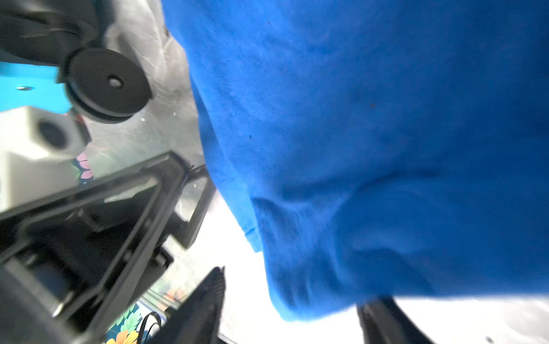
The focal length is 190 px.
**teleop check: sideways distance from claw to the suitcase wheel located at x=108, y=83?
Options: 166 mm left | 166 mm right**
166 mm left

**How far must I push the gripper forward so the fingertips line up with the suitcase wheel located at x=108, y=83?
Options: 1330 mm | 619 mm | 134 mm | 288 mm**
134 mm

